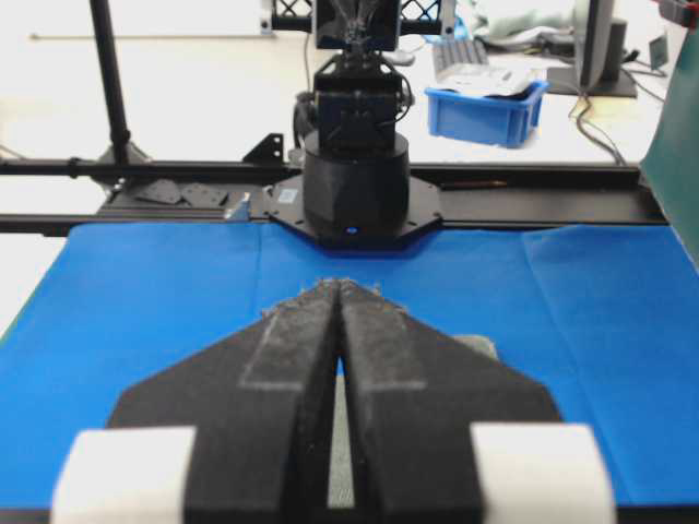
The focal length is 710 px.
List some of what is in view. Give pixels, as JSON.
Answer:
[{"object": "bright blue plastic bin", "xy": [486, 112]}, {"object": "black metal rail", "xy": [246, 170]}]

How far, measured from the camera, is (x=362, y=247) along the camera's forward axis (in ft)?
2.281

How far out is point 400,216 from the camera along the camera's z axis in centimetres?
72.1

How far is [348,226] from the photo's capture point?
70.5 centimetres
